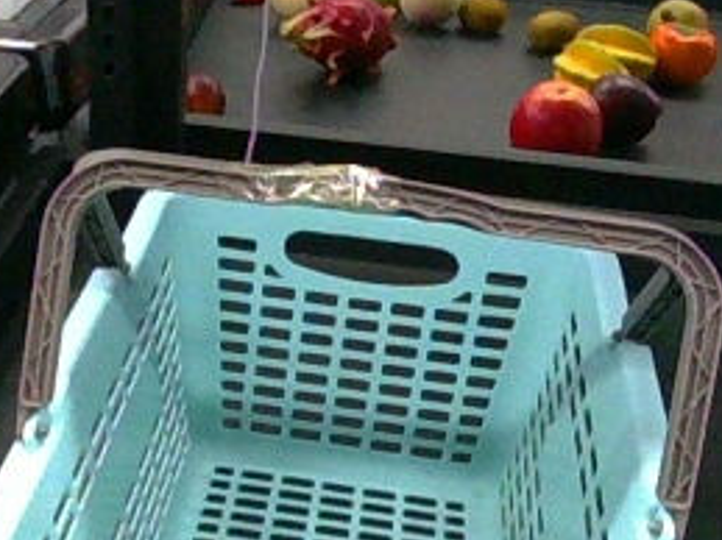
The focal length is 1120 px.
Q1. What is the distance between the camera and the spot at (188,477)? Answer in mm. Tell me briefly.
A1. I'd estimate 762 millimetres.

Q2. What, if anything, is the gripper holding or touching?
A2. No gripper is clearly visible in the photo, so nothing can be seen being held or touched by one.

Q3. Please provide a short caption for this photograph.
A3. Empty shopping basket before a fruit display

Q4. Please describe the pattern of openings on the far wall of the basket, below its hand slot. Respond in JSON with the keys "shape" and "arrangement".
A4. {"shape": "rectangular", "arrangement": "grid of rows and columns"}

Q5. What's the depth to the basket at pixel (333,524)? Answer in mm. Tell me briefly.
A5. 739 millimetres or so.

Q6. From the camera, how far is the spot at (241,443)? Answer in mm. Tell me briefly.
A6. Around 781 millimetres.

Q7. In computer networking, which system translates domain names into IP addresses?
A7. The Domain Name System (DNS)

